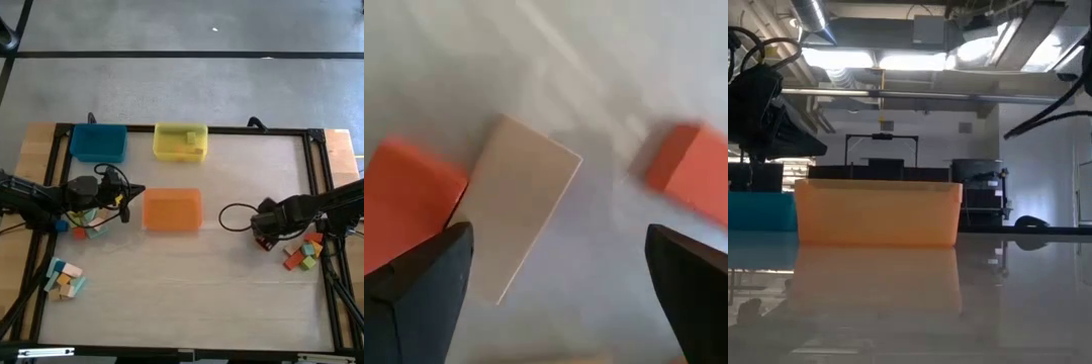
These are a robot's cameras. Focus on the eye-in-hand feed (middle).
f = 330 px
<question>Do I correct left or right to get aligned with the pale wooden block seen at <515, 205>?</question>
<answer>Left.</answer>
